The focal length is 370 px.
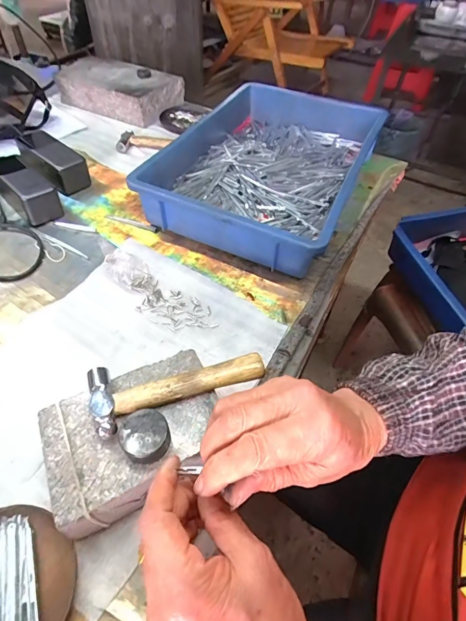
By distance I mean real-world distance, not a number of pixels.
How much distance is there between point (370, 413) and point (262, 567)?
4.67 inches

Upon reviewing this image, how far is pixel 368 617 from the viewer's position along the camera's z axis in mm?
366

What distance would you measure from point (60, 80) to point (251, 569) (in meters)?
0.962

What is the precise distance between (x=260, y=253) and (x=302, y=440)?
1.098ft

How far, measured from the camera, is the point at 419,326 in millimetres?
683

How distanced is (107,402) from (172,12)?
1.841 meters

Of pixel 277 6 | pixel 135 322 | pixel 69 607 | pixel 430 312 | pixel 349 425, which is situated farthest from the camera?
pixel 277 6

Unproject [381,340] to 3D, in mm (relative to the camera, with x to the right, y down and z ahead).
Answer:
(455, 93, 1127)

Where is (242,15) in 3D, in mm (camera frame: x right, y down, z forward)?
(51, -1513, 1878)

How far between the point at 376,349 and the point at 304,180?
69.3cm

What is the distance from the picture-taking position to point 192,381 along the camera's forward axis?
1.051 ft

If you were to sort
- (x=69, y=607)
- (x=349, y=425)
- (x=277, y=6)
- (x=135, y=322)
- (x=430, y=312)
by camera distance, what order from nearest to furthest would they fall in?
(x=349, y=425) → (x=69, y=607) → (x=135, y=322) → (x=430, y=312) → (x=277, y=6)

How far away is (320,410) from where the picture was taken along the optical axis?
0.682ft

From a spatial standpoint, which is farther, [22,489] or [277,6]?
[277,6]

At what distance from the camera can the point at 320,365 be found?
3.585 ft

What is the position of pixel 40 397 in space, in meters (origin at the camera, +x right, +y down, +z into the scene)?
(-0.204, 0.093, 0.389)

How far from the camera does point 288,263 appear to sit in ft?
1.619

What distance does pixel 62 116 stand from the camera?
80.0 cm

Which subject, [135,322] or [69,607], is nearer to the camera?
[69,607]

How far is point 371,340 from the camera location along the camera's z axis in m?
1.132

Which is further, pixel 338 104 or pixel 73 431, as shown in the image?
pixel 338 104

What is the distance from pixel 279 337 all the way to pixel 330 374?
26.46 inches

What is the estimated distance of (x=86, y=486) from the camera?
281 mm
